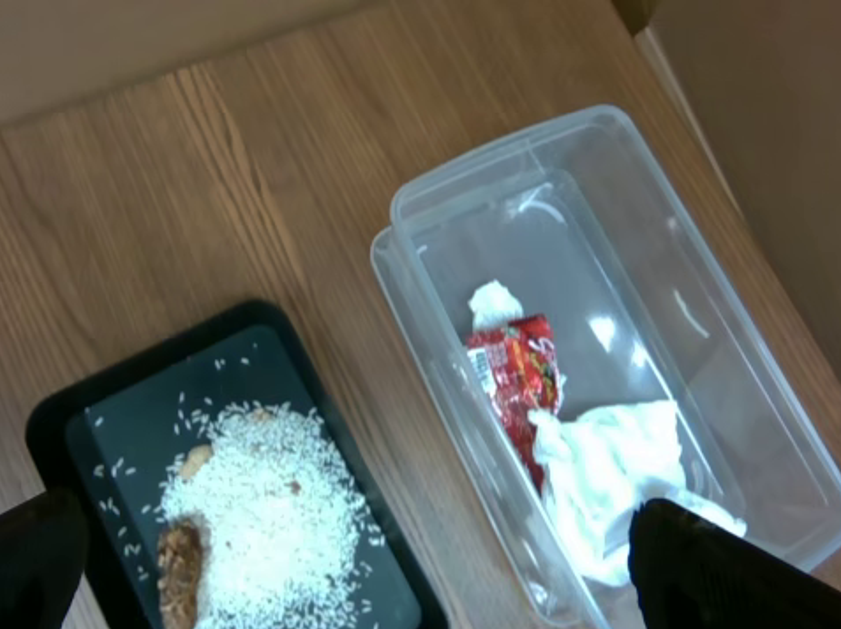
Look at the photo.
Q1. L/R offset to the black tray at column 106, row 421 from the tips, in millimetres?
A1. The lateral move that lines the hand up with the black tray at column 106, row 421 is 181 mm left.

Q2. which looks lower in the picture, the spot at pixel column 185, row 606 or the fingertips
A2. In the picture, the spot at pixel column 185, row 606 appears lower than the fingertips.

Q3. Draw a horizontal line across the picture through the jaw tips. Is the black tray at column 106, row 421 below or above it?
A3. In the picture, the black tray at column 106, row 421 is above the jaw tips.

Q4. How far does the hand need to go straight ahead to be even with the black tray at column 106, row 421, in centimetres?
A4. The approach depth from the fingertips to the black tray at column 106, row 421 is about 25.9 cm.

